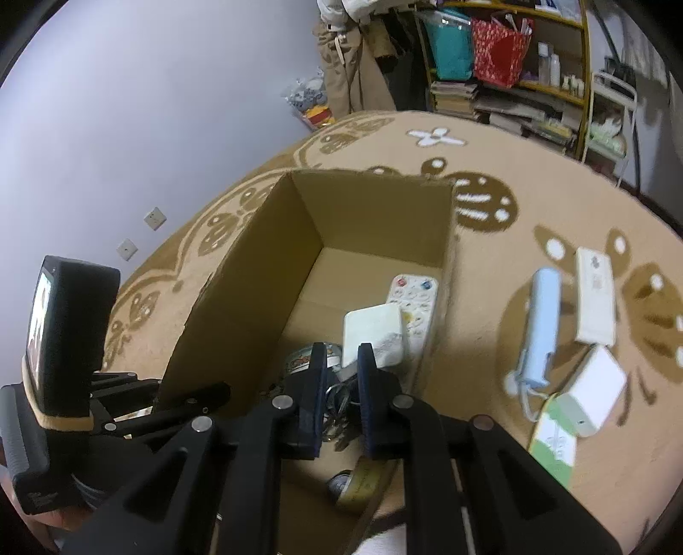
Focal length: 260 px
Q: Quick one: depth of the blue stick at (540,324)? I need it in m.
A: ~0.17 metres
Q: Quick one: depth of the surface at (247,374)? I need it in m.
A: ~0.21 metres
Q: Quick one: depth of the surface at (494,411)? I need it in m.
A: ~0.17 metres
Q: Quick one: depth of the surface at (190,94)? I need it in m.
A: ~0.77 metres
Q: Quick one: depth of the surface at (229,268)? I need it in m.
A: ~0.18 metres
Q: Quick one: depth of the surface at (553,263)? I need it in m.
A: ~0.21 metres
